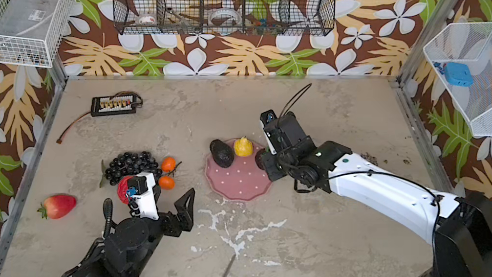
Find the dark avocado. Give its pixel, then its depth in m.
(224, 155), 0.964 m
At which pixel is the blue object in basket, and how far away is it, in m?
(458, 74), 0.875 m
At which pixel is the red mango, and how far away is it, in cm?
(56, 206), 88.7 cm
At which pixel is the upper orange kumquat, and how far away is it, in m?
(168, 164), 0.977 m
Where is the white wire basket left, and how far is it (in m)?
(20, 16), 0.863 m
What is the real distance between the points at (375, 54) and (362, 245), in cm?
63.3
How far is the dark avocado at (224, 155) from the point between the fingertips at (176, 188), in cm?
20.5
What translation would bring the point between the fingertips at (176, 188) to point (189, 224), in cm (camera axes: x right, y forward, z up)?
3.6, -7.8, -5.6
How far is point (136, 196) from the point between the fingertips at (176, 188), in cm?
14.1
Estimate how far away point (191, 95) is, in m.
1.18
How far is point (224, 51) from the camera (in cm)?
118.0
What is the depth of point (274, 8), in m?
1.01
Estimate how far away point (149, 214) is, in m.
0.70
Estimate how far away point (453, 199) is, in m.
0.48
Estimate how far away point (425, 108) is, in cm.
116.6
